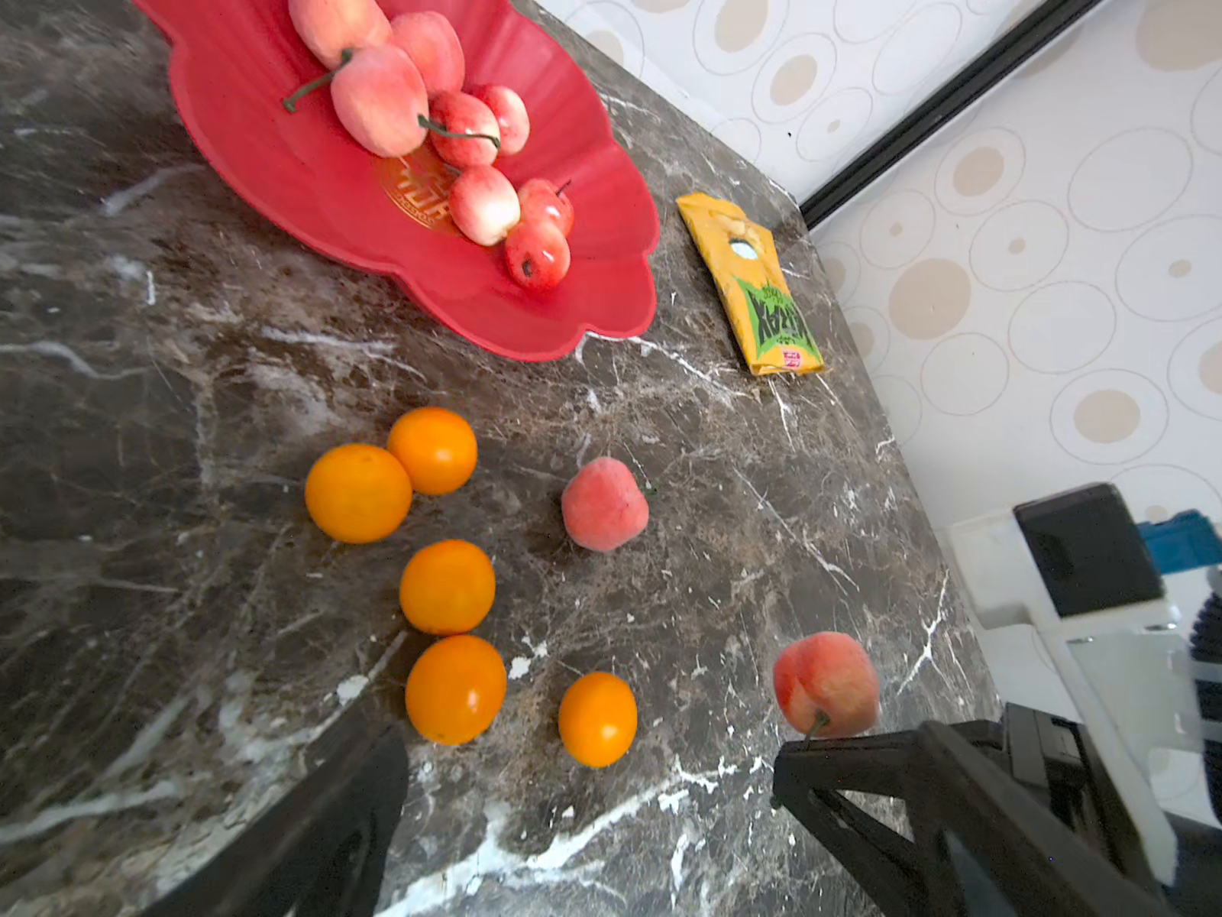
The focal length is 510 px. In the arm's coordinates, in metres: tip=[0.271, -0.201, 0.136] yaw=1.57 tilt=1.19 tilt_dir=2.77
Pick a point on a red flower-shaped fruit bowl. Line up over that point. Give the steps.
Red flower-shaped fruit bowl: pixel (362, 205)
Where the gripper would land: (398, 781)
Offset right in the picture ~ -0.078 m
Offset up in the picture ~ 0.217 m
Picture right, in the arm's axes = (cos(yaw), sin(yaw)) = (cos(1.57), sin(1.57)) = (0.001, 1.000)
Picture up, in the arm's axes = (-sin(yaw), cos(yaw)) = (-1.000, 0.001)
Move = offset right * picture right + offset up * picture up = -0.078 * (0.001, 1.000) + 0.217 * (-1.000, 0.001) = (-0.217, -0.078) m
New position = tip + move = (0.271, -0.201) + (-0.217, -0.078) = (0.054, -0.279) m
Length of the move = sqrt((-0.217)**2 + (-0.078)**2) = 0.231 m
Lined up to begin with (within 0.02 m)? 0.231 >= 0.02, so no
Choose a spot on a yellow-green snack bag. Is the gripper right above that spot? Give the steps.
Yellow-green snack bag: pixel (779, 348)
Where the gripper would land: (398, 781)
Offset right in the picture ~ 0.256 m
Offset up in the picture ~ 0.338 m
Picture right, in the arm's axes = (cos(yaw), sin(yaw)) = (cos(1.57), sin(1.57)) = (0.001, 1.000)
Picture up, in the arm's axes = (-sin(yaw), cos(yaw)) = (-1.000, 0.001)
Move = offset right * picture right + offset up * picture up = 0.256 * (0.001, 1.000) + 0.338 * (-1.000, 0.001) = (-0.338, 0.256) m
New position = tip + move = (0.271, -0.201) + (-0.338, 0.256) = (-0.067, 0.055) m
Length of the move = sqrt((-0.338)**2 + 0.256**2) = 0.424 m
Lined up (within 0.02 m)? 0.424 >= 0.02, so no
